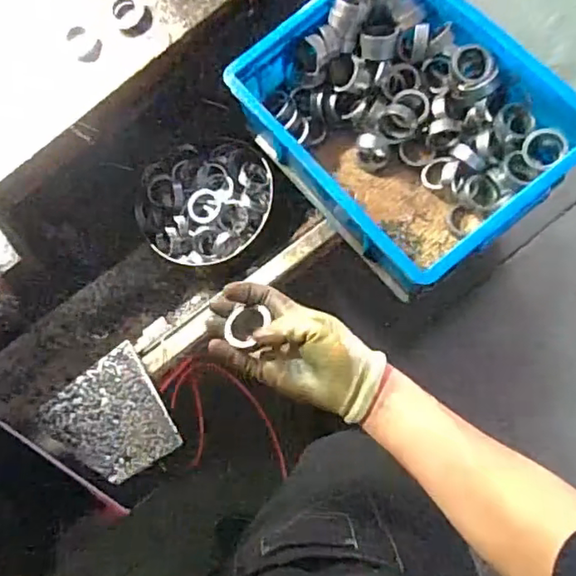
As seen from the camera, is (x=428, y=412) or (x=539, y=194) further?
(x=539, y=194)

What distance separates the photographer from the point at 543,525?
0.42 metres

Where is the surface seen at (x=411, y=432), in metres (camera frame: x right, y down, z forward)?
(0.095, 0.112, 0.462)

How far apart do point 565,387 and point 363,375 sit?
123.9 cm

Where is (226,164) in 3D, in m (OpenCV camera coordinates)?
(-0.087, -0.174, 0.789)

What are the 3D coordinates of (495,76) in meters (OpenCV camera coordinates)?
(0.232, -0.239, 0.656)

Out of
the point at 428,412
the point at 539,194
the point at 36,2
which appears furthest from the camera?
the point at 36,2

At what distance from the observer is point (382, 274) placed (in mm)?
707

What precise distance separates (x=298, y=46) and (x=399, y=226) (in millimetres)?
257

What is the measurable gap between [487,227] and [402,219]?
0.14 metres

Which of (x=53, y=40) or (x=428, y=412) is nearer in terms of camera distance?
(x=428, y=412)

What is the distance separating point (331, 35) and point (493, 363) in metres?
1.10

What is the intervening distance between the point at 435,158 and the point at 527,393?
102.8cm

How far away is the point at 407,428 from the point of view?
464 millimetres

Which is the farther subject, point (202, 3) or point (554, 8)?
point (554, 8)

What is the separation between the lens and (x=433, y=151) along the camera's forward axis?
2.365 feet

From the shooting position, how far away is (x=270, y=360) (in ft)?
1.72

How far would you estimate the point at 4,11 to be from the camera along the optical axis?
69.3cm

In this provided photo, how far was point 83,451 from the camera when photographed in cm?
67.4

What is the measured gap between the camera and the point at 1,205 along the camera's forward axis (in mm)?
658

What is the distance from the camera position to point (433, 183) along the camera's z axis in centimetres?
71.9

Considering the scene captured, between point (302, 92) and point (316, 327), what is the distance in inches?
15.51

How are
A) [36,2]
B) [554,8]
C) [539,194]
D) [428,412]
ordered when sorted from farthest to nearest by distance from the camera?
[554,8], [36,2], [539,194], [428,412]
